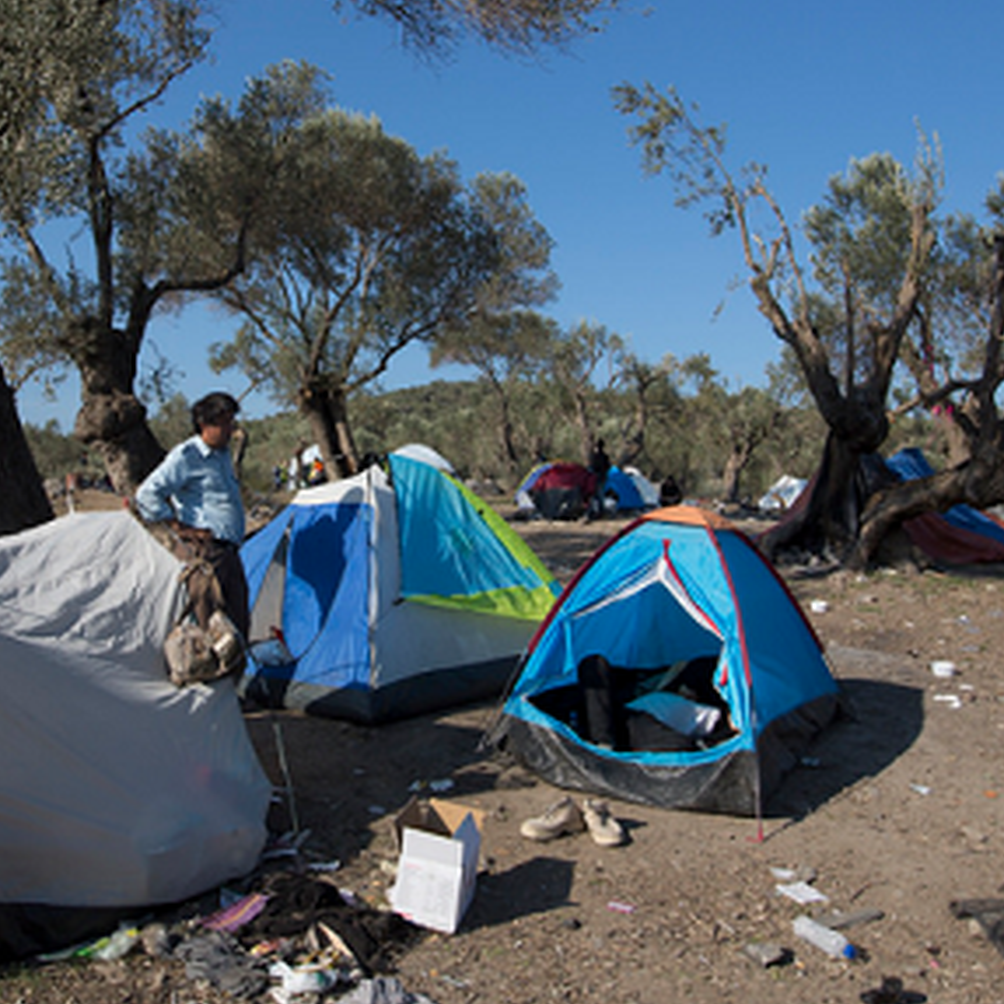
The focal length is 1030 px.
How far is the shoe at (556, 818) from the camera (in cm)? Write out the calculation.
Edges: (520, 835), (582, 808)
Actual span across the line of sight ≈ 35.1 cm
Span in pixels = √((582 − 520)² + (835 − 808)²) = 68 px
Distance from the camera = focal length × actual span ÷ span in pixels = 1030 × 35.1 ÷ 68 = 531.7 cm
